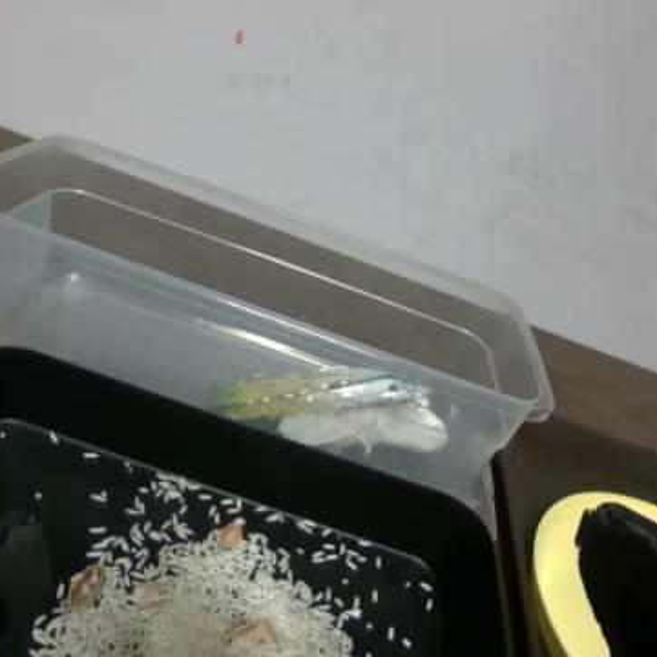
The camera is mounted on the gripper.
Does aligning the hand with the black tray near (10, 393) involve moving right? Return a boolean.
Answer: false
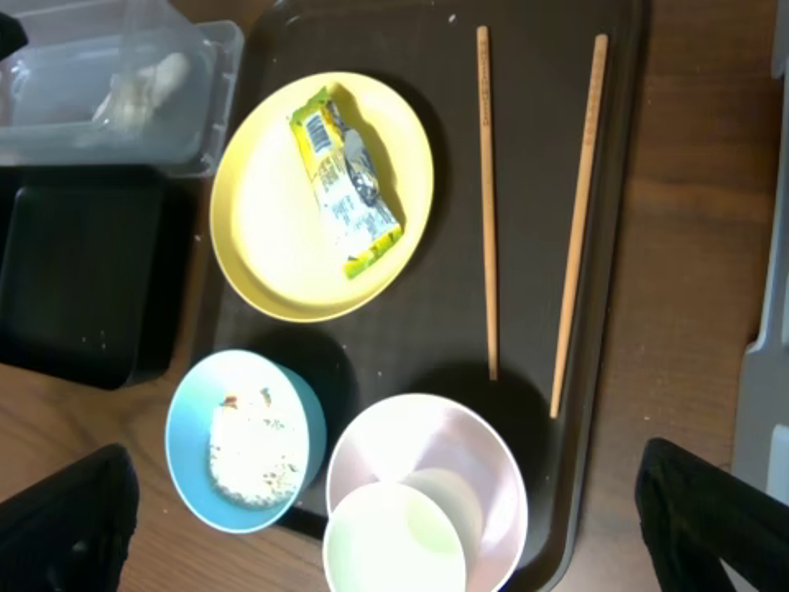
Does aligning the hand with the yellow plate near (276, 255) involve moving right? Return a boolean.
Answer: false
